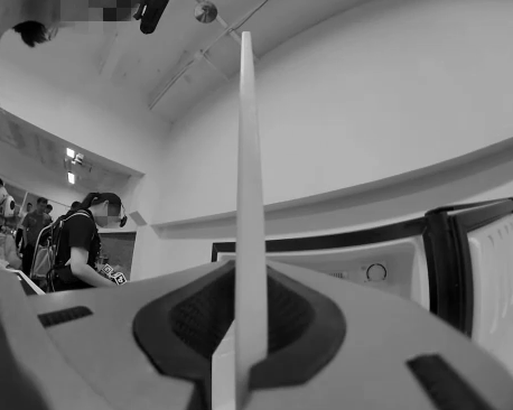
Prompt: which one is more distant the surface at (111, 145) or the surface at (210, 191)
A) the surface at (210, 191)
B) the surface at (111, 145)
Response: B

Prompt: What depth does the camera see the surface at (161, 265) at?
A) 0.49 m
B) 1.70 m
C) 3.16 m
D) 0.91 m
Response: B

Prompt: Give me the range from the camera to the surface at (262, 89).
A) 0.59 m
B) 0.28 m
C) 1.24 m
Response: C

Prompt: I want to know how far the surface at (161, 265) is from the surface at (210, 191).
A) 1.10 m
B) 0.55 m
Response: A

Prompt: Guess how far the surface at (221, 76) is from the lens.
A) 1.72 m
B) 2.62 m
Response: A

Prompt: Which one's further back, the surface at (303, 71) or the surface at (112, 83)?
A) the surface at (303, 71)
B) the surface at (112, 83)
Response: B

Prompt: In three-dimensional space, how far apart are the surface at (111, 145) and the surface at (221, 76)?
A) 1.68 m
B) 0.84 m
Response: A

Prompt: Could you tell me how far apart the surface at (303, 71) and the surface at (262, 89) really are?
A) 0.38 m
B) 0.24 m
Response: A

